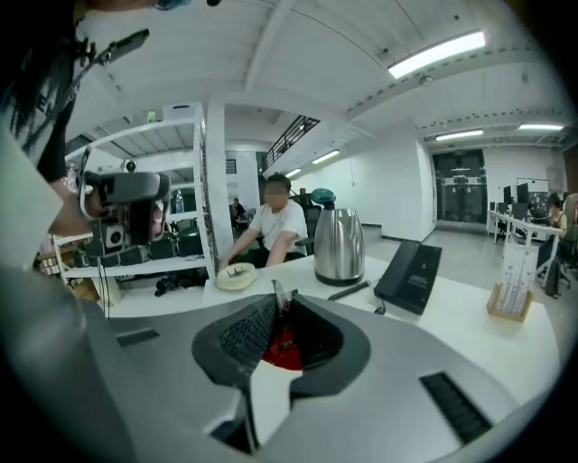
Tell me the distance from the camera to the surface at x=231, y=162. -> Approx. 6.72 m.
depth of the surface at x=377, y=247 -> Approx. 2.78 m.
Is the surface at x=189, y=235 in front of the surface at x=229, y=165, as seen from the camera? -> Yep.
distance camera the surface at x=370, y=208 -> Approx. 3.52 m.
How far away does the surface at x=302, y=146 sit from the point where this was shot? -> Approx. 3.95 m.
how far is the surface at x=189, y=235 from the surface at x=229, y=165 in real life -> Approx. 6.92 m.
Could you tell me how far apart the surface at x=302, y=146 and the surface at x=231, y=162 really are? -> Approx. 4.57 m.
